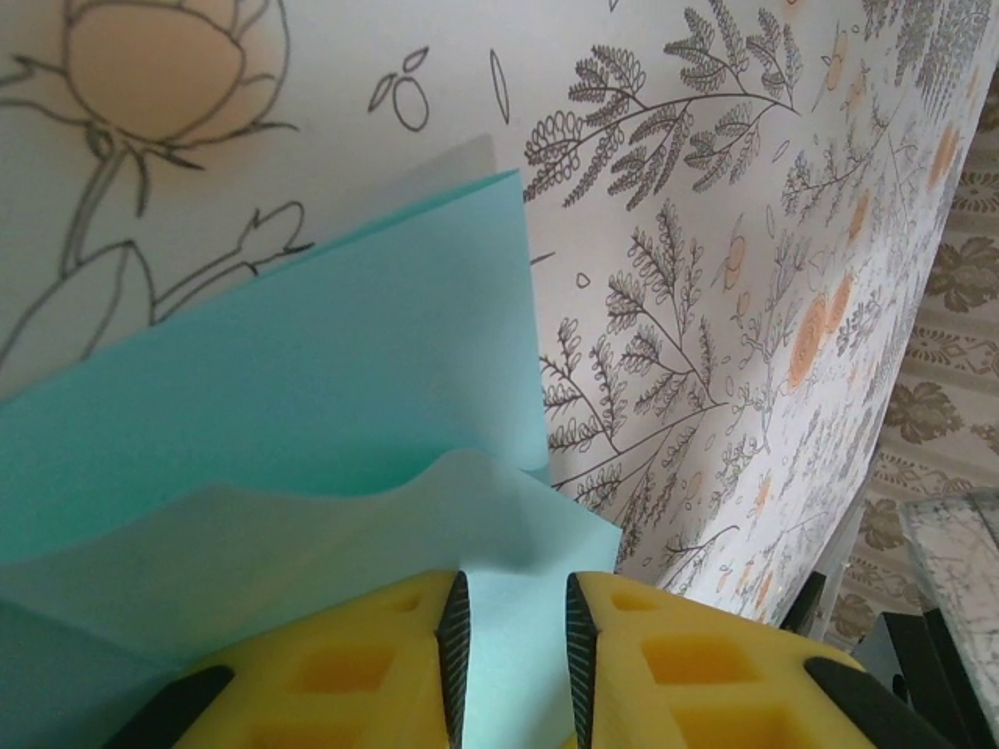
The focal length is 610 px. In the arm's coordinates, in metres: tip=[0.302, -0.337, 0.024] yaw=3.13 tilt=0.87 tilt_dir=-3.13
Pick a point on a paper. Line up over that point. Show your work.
Paper: at (223, 565)
Where the gripper would land: (469, 568)
Error right in the image ≈ -0.036 m
Error up in the image ≈ 0.026 m
Image right, in the arm's axes = (cos(yaw), sin(yaw)) = (cos(3.13), sin(3.13)) = (-1.000, 0.012)
Image up, in the arm's axes = (-sin(yaw), cos(yaw)) = (-0.012, -1.000)
Move = error right × image right + error up × image up = -0.036 × (-1.000, 0.012) + 0.026 × (-0.012, -1.000) = (0.036, -0.026) m
Goal = tip + move = (0.302, -0.337) + (0.036, -0.026) = (0.338, -0.363) m
Distance to move = √(0.036² + (-0.026)²) = 0.044 m
Lined up already (within 0.02 m)? 0.044 ≥ 0.02, so no
